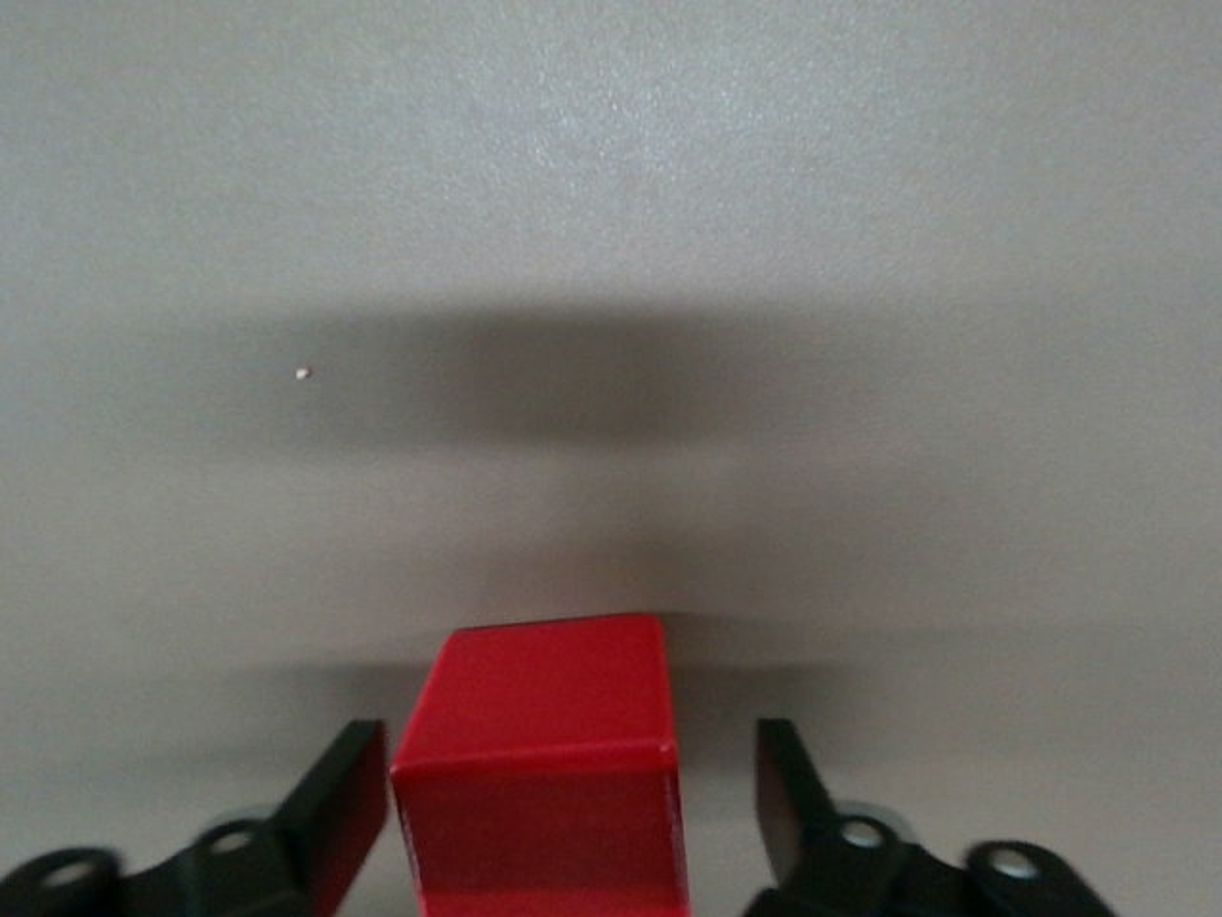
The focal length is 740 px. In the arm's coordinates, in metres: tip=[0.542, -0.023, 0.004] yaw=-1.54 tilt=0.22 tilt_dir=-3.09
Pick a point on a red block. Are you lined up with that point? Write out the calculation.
Red block: pixel (543, 763)
Where the gripper would land: (570, 746)
Gap right in the picture ≈ -0.002 m
Gap up in the picture ≈ 0.022 m (as if seen from straight overhead; perspective puts the point's pixel below the landing spot)
Picture right, in the arm's axes = (cos(yaw), sin(yaw)) = (cos(-1.54), sin(-1.54)) = (0.031, -1.000)
Picture up, in the arm's axes = (-sin(yaw), cos(yaw)) = (1.000, 0.031)
Move = gap right * picture right + gap up * picture up = -0.002 * (0.031, -1.000) + 0.022 * (1.000, 0.031) = (0.022, 0.003) m
Target = tip + move = (0.542, -0.023) + (0.022, 0.003) = (0.564, -0.020) m
Distance to move = sqrt(0.022^2 + 0.003^2) = 0.022 m
Lined up (within 0.02 m)? 0.022 >= 0.02, so no
